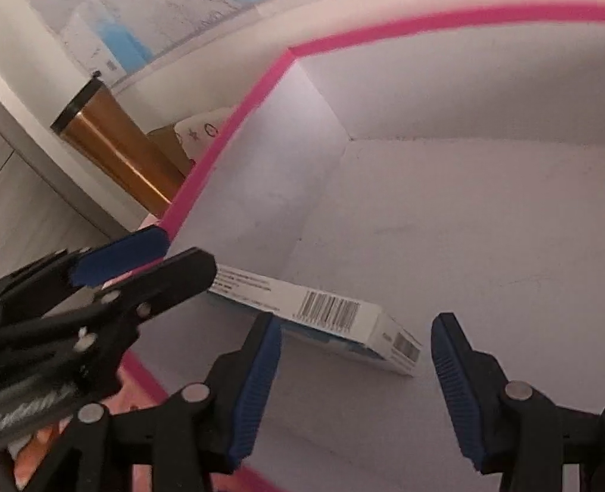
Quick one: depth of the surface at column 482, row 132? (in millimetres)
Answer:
229 millimeters.
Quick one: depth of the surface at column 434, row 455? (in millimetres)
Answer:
151 millimeters.
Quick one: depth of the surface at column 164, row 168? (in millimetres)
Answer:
432 millimeters.
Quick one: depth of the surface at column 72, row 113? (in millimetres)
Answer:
329 millimeters.
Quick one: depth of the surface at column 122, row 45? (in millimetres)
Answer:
411 millimeters.
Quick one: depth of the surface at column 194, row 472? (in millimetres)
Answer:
58 millimeters.
